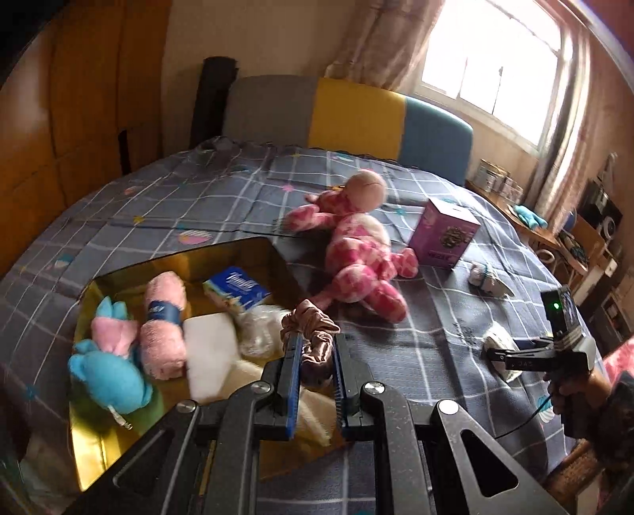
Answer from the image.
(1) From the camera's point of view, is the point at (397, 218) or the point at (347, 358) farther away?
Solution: The point at (397, 218)
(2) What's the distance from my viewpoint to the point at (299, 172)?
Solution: 67.0 centimetres
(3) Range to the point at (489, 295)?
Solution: 41.5 centimetres
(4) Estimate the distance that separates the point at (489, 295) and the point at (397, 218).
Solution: 30.6 centimetres
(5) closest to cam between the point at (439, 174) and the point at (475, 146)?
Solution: The point at (439, 174)
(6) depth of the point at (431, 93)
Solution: 94.1 centimetres
